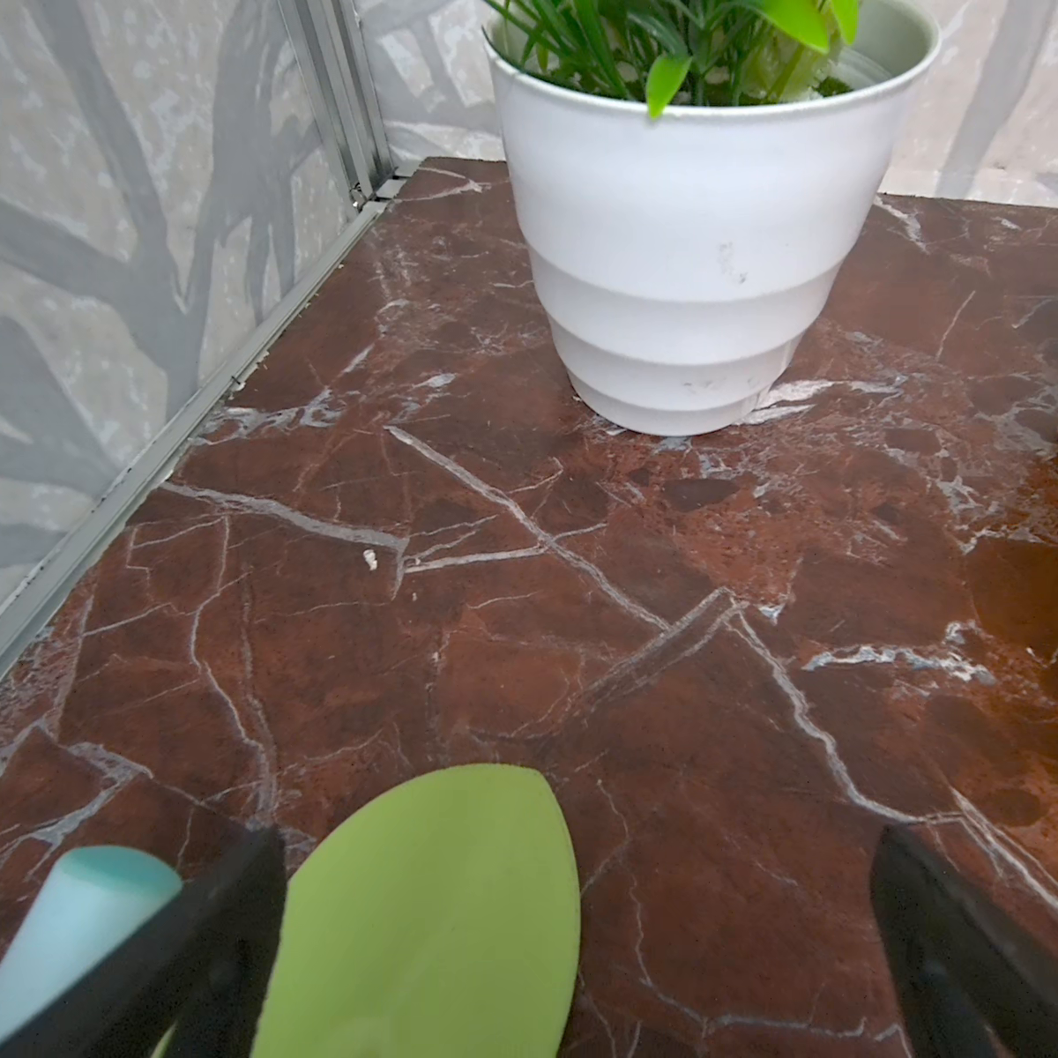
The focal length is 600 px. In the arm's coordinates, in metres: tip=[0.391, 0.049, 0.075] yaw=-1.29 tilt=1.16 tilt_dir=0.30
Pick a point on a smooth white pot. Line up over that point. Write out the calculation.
Smooth white pot: pixel (687, 257)
Spot straight below the gripper: (583, 931)
Offset right in the image ≈ 0.034 m
Offset up in the image ≈ 0.138 m
Image right, in the arm's axes = (cos(yaw), sin(yaw)) = (cos(-1.29), sin(-1.29)) = (0.277, -0.961)
Image up, in the arm's axes = (-sin(yaw), cos(yaw)) = (0.961, 0.277)
Move = offset right * image right + offset up * image up = 0.034 * (0.277, -0.961) + 0.138 * (0.961, 0.277) = (0.142, 0.006) m
New position = tip + move = (0.391, 0.049) + (0.142, 0.006) = (0.533, 0.055) m
Length of the move = sqrt(0.142^2 + 0.006^2) = 0.142 m
Already lined up (within 0.02 m)? 0.142 >= 0.02, so no
